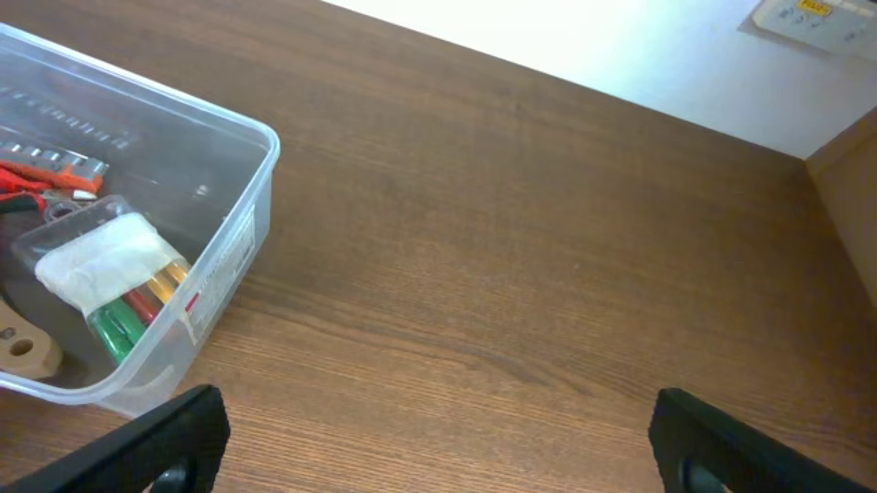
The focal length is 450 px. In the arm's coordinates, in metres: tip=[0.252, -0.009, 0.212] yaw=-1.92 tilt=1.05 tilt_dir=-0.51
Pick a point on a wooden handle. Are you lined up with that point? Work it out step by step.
Wooden handle: pixel (32, 351)
Where the gripper would land if it went straight down: below the image
Offset right in the image ≈ -0.182 m
Offset up in the image ≈ 0.065 m
Image right, in the arm's axes = (cos(yaw), sin(yaw)) = (cos(-1.92), sin(-1.92)) = (-0.342, -0.940)
Image up, in the arm's axes = (-sin(yaw), cos(yaw)) = (0.940, -0.342)
Move = offset right * image right + offset up * image up = -0.182 * (-0.342, -0.940) + 0.065 * (0.940, -0.342) = (0.123, 0.149) m
Target = tip + move = (0.252, -0.009) + (0.123, 0.149) = (0.375, 0.140) m
Length of the move = sqrt(0.123^2 + 0.149^2) = 0.193 m
Lined up (within 0.02 m)? 0.193 >= 0.02, so no
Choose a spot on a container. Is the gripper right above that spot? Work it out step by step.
Container: pixel (189, 155)
Where the gripper would land if it went straight down: below the image
Offset right in the image ≈ -0.137 m
Offset up in the image ≈ 0.207 m
Image right, in the arm's axes = (cos(yaw), sin(yaw)) = (cos(-1.92), sin(-1.92)) = (-0.342, -0.940)
Image up, in the arm's axes = (-sin(yaw), cos(yaw)) = (0.940, -0.342)
Move = offset right * image right + offset up * image up = -0.137 * (-0.342, -0.940) + 0.207 * (0.940, -0.342) = (0.241, 0.058) m
Target = tip + move = (0.252, -0.009) + (0.241, 0.058) = (0.493, 0.049) m
Length of the move = sqrt(0.241^2 + 0.058^2) = 0.248 m
Lined up (within 0.02 m)? 0.248 >= 0.02, so no
